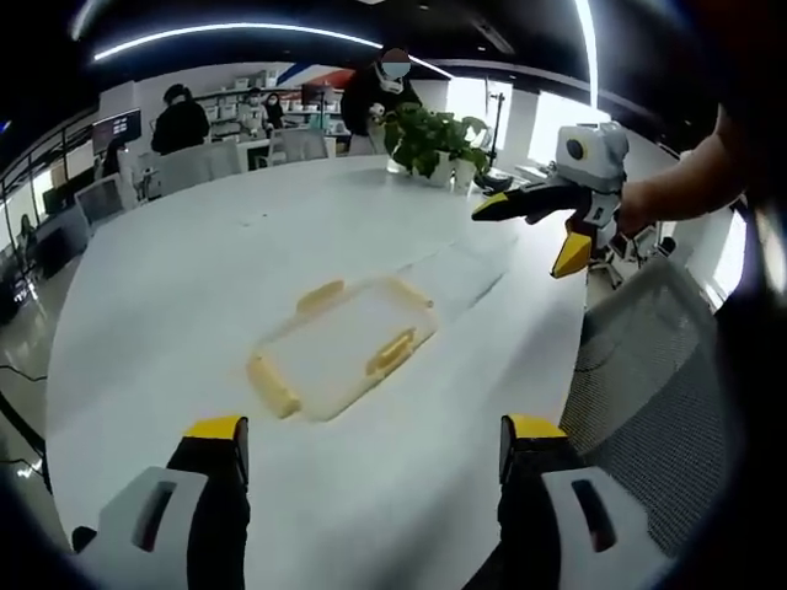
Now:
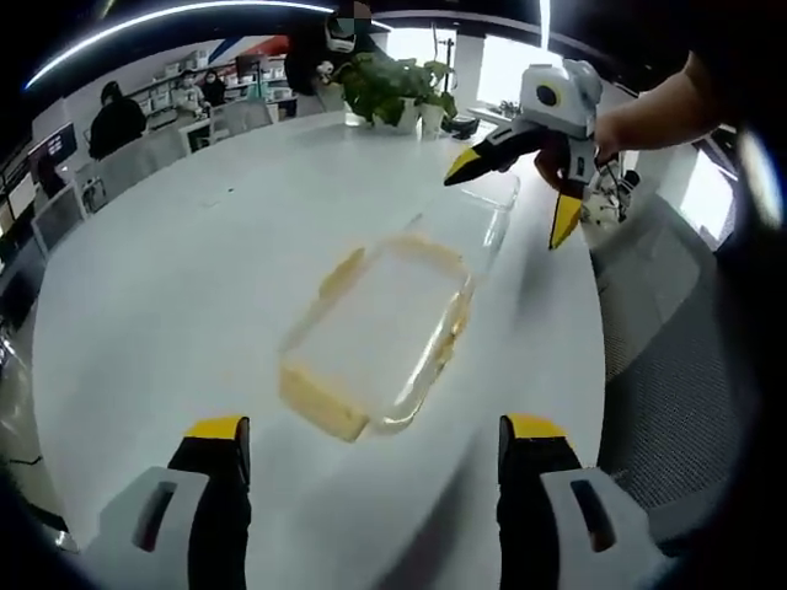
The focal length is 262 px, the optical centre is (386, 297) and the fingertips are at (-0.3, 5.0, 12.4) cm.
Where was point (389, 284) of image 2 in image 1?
[358, 315]
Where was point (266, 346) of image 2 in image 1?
[245, 342]
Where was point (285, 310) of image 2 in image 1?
[271, 317]
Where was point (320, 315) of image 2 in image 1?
[294, 326]
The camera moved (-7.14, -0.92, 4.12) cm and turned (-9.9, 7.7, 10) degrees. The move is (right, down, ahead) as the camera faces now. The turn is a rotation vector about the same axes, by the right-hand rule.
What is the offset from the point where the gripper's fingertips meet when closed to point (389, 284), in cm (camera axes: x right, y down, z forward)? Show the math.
Match in image 1: (358, 315)
Lens distortion: small
Corrected for the turn = (358, 315) rotated by (9.9, -7.7, -10) degrees = (321, 278)
Disparity in x = 321 − 389 = -68 px
Pixels from centre = 321 − 386 = -65 px
Depth = (focal length × move right − pixels from centre × move ahead) / disparity = (262 × (-7.14) − (-65) × 4.12) / (-68) = (-1870.68 − (-267.8)) / (-68) = -1602.88 / (-68) = 23.6 cm
Right of the camera = (x − centre x) × depth / focal length = (389 − 386) × 23.6 / 262 = 0.3 cm
Down from the camera = (y − centre y) × depth / focal length = (284 − 297) × 23.6 / 262 = -1.2 cm
Offset = (right, down, depth) − fingertips = (0.3, -1.2, 23.6) − (-0.3, 5.0, 12.4) = (0.6, -6.2, 11.2) cm
If I closed now, would that point be between the fingertips? no
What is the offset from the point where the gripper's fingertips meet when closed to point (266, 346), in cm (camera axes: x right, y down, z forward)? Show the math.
Match in image 1: (245, 342)
Lens distortion: too large to triangulate
Estimated depth ≈ 18.5 cm
Right of the camera ≈ -9.3 cm
Down from the camera ≈ 3.7 cm
Offset = (right, down, depth) − fingertips = (-9.3, 3.7, 18.5) − (-0.3, 5.0, 12.4) = (-9.0, -1.3, 6.1) cm
If I closed now, would that point be between the fingertips? no
